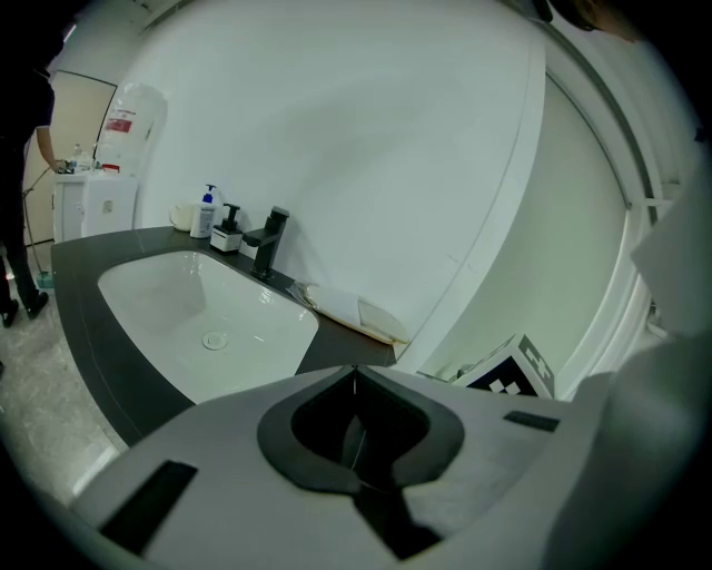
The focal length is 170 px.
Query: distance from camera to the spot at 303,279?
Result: 499 mm
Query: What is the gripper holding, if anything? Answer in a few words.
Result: Nothing that can be seen
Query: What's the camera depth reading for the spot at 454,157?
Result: 365 mm
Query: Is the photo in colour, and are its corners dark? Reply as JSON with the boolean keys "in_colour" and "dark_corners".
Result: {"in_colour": true, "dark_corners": true}
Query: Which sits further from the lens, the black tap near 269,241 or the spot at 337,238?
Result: The spot at 337,238
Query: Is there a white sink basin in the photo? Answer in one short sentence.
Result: Yes, a white basin is set into a dark countertop.
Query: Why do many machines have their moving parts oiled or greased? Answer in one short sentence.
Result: Oil or grease reduces friction and wear between the moving parts.
